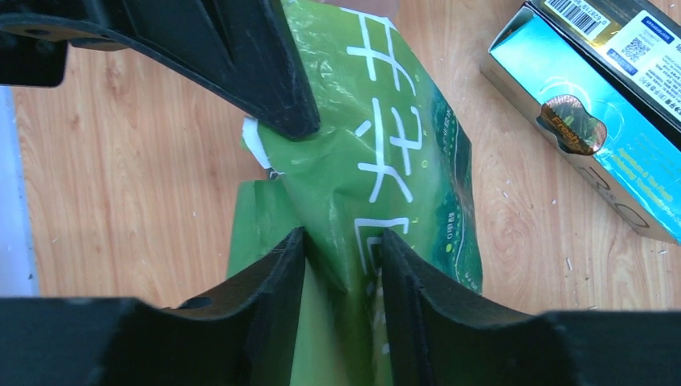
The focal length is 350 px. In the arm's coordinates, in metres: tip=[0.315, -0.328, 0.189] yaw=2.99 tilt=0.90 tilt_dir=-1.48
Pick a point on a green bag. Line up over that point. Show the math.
Green bag: pixel (374, 176)
Going straight down, the gripper lands at: (343, 237)
Gap right in the picture: about 0.015 m
Gap up in the picture: about 0.026 m
Picture right, in the arm's axes = (cos(yaw), sin(yaw)) = (cos(2.99), sin(2.99)) = (-0.989, 0.151)
Picture up, in the arm's axes = (-sin(yaw), cos(yaw)) = (-0.151, -0.989)
Move = gap right * picture right + gap up * picture up = 0.015 * (-0.989, 0.151) + 0.026 * (-0.151, -0.989) = (-0.019, -0.023) m
Goal = tip + move = (0.315, -0.328) + (-0.019, -0.023) = (0.296, -0.351) m
Length of the move = sqrt((-0.019)^2 + (-0.023)^2) = 0.030 m
Lined up to begin with (within 0.02 m)? 0.030 >= 0.02, so no
